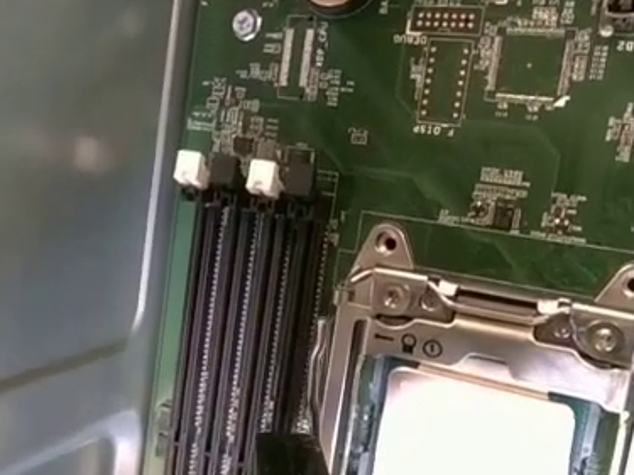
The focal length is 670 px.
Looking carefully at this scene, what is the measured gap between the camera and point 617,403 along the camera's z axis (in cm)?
14.8

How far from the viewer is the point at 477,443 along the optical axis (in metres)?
0.158

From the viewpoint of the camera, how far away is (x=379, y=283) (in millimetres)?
167

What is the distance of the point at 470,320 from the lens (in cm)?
15.9

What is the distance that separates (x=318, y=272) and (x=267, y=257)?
1.4 cm

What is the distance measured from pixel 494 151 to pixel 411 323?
0.045 m

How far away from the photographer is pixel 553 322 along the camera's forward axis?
0.515 feet

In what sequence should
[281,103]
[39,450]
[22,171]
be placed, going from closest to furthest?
[22,171] < [39,450] < [281,103]

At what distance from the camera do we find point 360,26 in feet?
0.557

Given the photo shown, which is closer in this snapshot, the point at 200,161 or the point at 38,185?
the point at 38,185

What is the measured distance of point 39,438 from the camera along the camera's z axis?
15.4cm

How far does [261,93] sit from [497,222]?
0.069 m

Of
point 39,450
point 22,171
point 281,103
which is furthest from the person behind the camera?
point 281,103

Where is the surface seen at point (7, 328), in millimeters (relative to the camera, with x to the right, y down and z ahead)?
(-66, 20, 136)

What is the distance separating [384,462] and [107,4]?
0.128 meters

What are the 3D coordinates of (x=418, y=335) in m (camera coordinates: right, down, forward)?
(0.024, 0.023, 0.162)

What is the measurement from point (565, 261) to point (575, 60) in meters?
0.045

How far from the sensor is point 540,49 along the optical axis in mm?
158

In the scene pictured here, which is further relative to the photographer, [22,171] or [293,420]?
[293,420]

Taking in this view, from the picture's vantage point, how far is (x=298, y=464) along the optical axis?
134 mm

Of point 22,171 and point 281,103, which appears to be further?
point 281,103

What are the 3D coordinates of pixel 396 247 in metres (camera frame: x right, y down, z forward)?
(0.019, 0.003, 0.169)

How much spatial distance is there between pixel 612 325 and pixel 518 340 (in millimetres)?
19
